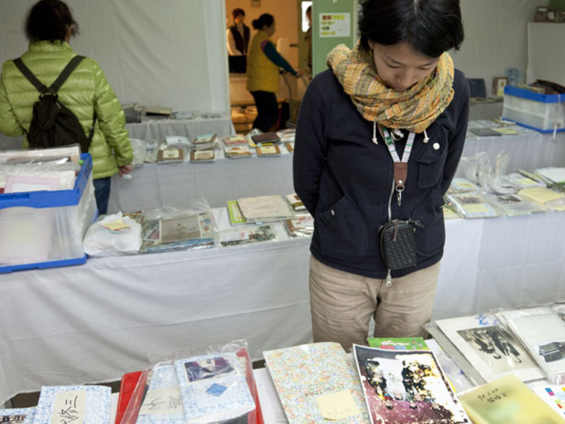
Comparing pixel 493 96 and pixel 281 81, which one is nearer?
pixel 493 96

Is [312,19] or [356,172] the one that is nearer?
[356,172]

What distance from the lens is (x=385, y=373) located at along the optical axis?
112 cm

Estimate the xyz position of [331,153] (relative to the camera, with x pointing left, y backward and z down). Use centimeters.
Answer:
(-12, -121, -15)

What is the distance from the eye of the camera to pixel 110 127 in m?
2.38

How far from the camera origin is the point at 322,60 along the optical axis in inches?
211

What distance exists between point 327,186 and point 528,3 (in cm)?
574

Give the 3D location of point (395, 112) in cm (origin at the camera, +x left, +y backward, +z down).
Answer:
(-26, -108, -23)

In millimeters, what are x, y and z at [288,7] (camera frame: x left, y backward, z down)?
(-123, -10058, -4309)

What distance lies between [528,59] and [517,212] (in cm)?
449

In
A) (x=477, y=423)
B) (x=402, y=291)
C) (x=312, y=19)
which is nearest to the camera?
(x=477, y=423)

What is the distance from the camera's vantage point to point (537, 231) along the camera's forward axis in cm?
219

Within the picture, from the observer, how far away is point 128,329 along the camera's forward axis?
202 cm

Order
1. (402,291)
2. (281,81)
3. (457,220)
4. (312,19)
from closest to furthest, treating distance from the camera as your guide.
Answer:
(402,291)
(457,220)
(312,19)
(281,81)

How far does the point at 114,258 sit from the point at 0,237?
378 mm

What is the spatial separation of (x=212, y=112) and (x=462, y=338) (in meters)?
4.13

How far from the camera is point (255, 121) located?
5.58 m

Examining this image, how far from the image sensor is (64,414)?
3.40ft

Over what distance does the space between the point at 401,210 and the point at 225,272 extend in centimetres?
98

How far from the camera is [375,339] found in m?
1.24

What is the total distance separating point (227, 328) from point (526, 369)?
48.9 inches

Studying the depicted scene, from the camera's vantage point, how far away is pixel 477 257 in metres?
2.17

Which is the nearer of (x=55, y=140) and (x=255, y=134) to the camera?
(x=55, y=140)
